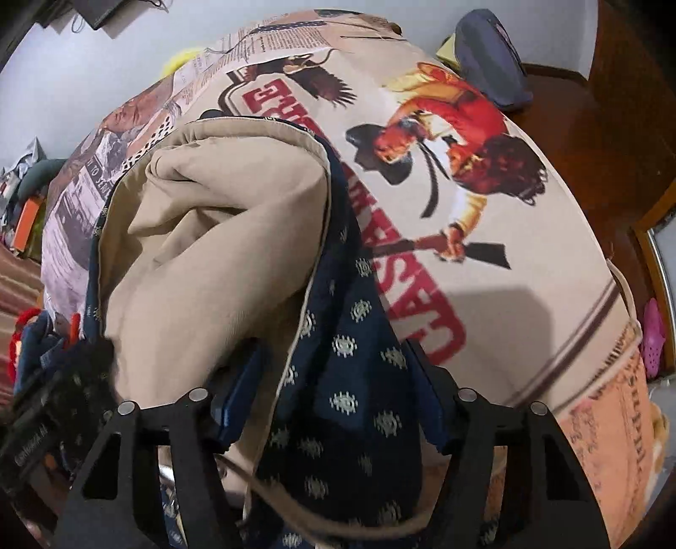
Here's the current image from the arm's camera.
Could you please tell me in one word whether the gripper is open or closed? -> Open
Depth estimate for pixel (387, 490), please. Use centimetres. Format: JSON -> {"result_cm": 7.5}
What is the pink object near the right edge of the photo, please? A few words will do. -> A pink shoe
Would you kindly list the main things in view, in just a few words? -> Printed bedspread, beige and navy fabric, grey bag, pink footwear, gripper
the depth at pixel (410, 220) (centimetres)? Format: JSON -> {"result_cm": 15.5}
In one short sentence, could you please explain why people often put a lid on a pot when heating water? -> A lid traps heat, so the water boils faster.
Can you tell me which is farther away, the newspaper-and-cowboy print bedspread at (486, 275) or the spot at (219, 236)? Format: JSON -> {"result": "newspaper-and-cowboy print bedspread"}
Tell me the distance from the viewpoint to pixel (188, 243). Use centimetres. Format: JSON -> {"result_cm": 14.0}
